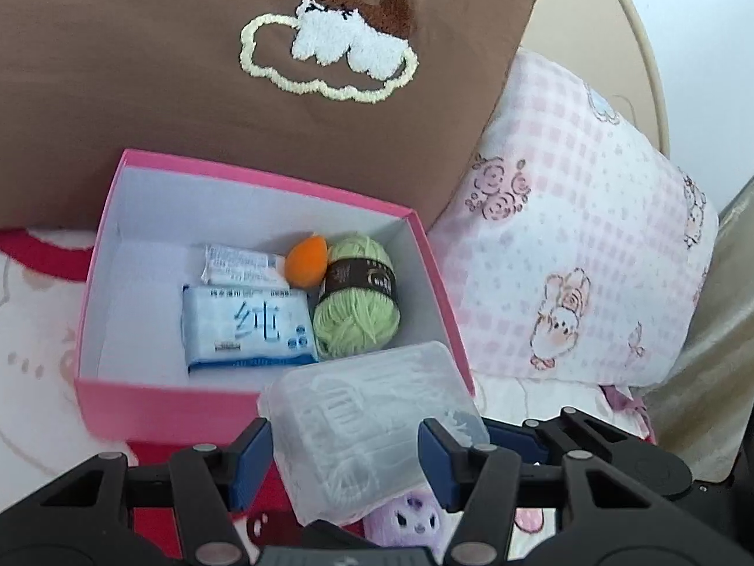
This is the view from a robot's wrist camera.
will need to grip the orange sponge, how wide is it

approximately 3.9 cm

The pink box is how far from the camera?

approximately 36.3 cm

